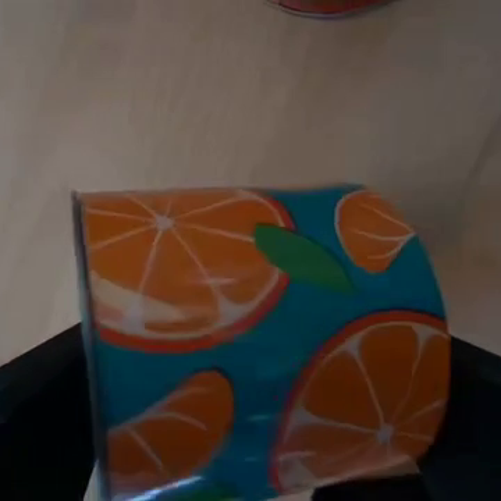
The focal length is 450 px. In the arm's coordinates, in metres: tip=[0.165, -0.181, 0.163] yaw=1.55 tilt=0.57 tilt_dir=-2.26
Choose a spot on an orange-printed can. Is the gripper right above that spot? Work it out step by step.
Orange-printed can: at (262, 341)
Going straight down, the gripper lands at: (256, 333)
Error right in the image ≈ 0.017 m
Error up in the image ≈ 0.006 m
Image right, in the arm's axes = (cos(yaw), sin(yaw)) = (cos(1.55), sin(1.55)) = (0.021, 1.000)
Image up, in the arm's axes = (-sin(yaw), cos(yaw)) = (-1.000, 0.021)
Move = error right × image right + error up × image up = 0.017 × (0.021, 1.000) + 0.006 × (-1.000, 0.021) = (-0.006, 0.017) m
New position = tip + move = (0.165, -0.181) + (-0.006, 0.017) = (0.159, -0.164) m
Length of the move = √((-0.006)² + 0.017²) = 0.018 m
Lined up (within 0.02 m)? 0.018 < 0.02, so yes
